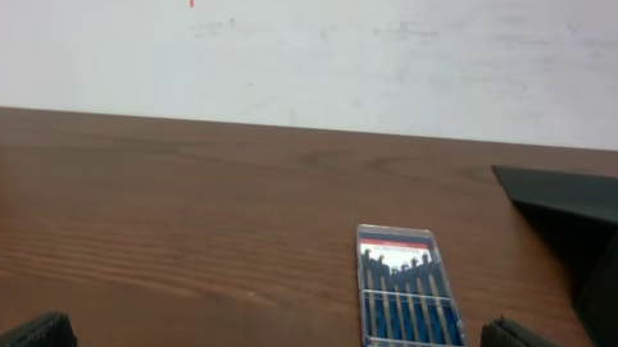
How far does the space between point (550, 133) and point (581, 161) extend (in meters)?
0.054

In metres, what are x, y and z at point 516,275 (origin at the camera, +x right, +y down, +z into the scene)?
(0.178, 0.089, 0.366)

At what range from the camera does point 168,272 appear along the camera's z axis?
0.341 meters

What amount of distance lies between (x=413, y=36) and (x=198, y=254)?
1.247 ft

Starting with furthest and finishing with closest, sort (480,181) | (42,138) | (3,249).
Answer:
1. (42,138)
2. (480,181)
3. (3,249)

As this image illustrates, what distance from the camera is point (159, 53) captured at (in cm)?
57.9

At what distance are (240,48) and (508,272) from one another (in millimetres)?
418

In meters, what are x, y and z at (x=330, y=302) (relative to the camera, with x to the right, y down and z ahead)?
(0.016, 0.102, 0.324)

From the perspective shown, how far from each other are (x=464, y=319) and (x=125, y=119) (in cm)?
53.9

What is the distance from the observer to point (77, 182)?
46.0 centimetres

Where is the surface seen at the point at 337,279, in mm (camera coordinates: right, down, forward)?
(23, 89, 347)

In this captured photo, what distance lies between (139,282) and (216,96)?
34.0cm

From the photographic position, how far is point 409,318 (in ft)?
0.983

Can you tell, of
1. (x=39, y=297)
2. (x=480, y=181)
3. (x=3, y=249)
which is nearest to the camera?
(x=39, y=297)

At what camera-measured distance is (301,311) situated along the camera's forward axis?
31.4 centimetres

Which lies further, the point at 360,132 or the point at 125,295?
the point at 360,132

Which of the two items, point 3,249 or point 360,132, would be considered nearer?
point 3,249

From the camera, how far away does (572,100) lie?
22.41 inches

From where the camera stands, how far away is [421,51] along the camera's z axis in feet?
1.809

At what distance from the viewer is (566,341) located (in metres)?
0.307

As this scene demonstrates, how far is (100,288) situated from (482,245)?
13.43 inches

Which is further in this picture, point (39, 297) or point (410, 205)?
point (410, 205)

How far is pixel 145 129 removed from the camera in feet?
1.948
